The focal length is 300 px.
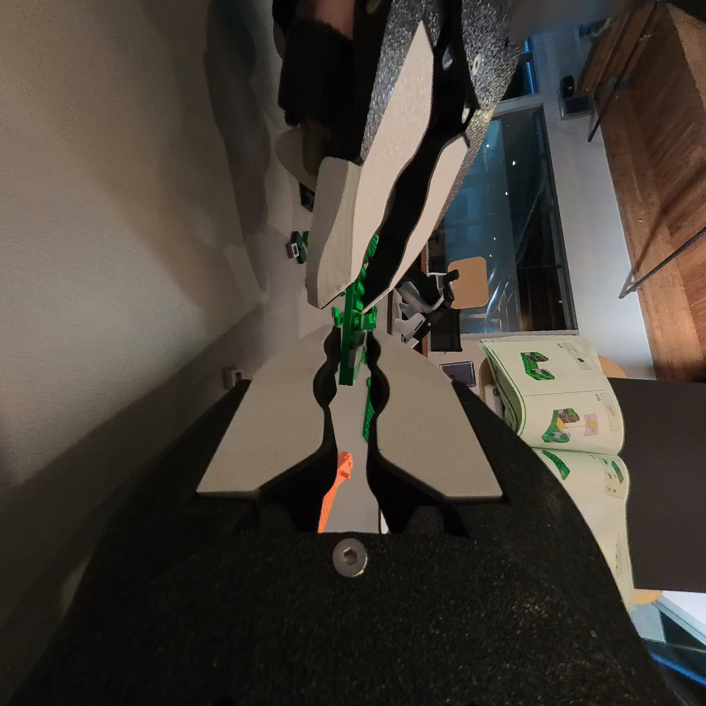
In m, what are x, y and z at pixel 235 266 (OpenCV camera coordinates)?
(-0.052, -0.038, 0.130)

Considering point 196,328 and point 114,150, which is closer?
point 114,150

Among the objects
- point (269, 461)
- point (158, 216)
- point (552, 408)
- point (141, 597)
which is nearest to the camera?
point (141, 597)

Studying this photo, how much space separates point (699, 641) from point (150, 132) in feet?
13.74

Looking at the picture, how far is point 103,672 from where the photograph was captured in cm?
3.8

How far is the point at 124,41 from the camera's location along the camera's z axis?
0.09m

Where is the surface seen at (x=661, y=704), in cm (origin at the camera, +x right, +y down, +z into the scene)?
(4.0, 4.6, 3.9)

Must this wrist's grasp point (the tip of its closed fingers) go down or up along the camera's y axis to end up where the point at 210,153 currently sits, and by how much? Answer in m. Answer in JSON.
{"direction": "up", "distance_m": 0.069}

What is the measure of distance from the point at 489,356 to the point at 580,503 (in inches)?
8.73

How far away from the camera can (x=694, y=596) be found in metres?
2.44

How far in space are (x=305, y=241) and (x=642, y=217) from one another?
5.19m

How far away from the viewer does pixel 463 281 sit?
193.3 cm

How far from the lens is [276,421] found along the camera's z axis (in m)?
0.08

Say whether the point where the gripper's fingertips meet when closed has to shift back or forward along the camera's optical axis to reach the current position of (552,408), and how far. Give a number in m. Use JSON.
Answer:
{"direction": "forward", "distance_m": 0.260}

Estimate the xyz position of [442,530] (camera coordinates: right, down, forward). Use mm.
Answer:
(17, 35, 58)

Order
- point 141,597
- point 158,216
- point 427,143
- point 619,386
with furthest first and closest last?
point 619,386 > point 427,143 > point 158,216 > point 141,597

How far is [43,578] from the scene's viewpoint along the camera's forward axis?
65 millimetres

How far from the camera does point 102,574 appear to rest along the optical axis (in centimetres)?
5.0

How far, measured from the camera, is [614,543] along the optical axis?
0.40m

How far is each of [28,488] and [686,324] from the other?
188.52 inches

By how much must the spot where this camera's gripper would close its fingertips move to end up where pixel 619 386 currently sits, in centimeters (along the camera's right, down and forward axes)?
(42.0, 6.2, 32.4)

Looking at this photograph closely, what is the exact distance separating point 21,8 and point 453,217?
17.369 ft

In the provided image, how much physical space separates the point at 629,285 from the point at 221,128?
15.734 ft

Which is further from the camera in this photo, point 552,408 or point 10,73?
point 552,408

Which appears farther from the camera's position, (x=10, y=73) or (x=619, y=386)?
(x=619, y=386)

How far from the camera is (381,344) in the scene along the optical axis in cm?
11.2

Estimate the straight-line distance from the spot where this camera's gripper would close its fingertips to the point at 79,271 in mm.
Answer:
98
